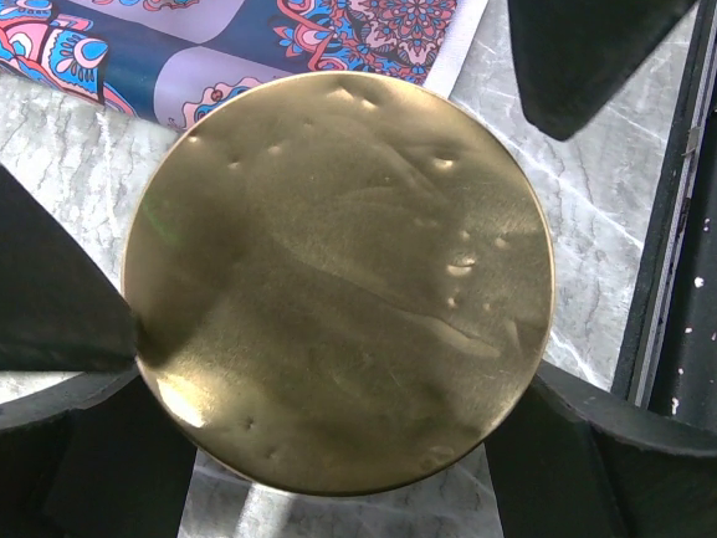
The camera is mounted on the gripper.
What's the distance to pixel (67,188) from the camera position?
~166 mm
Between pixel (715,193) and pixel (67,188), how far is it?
~222 mm
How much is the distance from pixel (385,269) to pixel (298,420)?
~31 mm
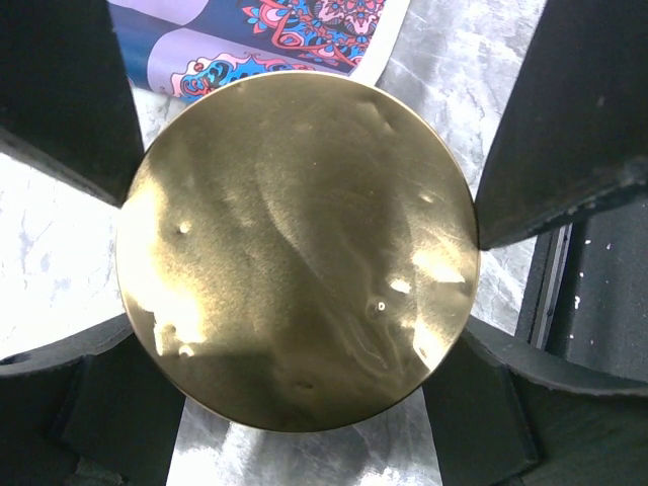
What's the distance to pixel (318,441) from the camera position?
~145 mm
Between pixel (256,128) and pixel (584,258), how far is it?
~139 mm
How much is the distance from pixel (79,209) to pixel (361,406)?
~142 mm
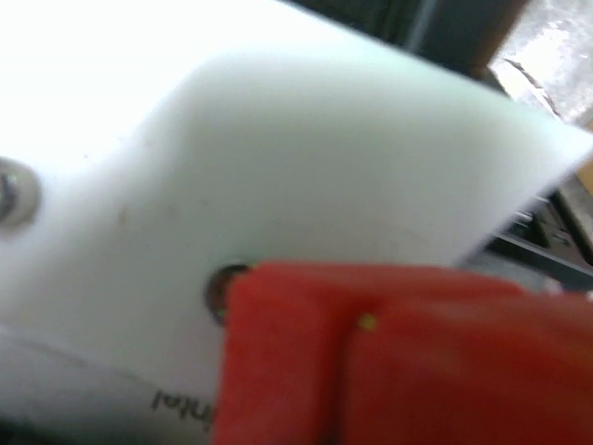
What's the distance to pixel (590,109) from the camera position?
~189 mm
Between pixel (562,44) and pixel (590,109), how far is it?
~36 mm
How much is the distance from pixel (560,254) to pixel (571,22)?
~168 mm
